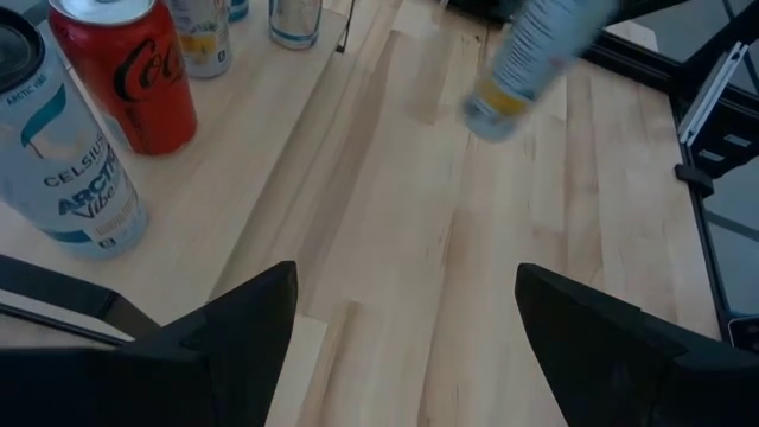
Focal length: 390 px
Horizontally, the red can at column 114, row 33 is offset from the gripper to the left.
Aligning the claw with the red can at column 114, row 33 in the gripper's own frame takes 16 cm left and 8 cm up.
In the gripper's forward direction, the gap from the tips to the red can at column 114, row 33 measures 14 cm.
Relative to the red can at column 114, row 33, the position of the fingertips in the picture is lower.
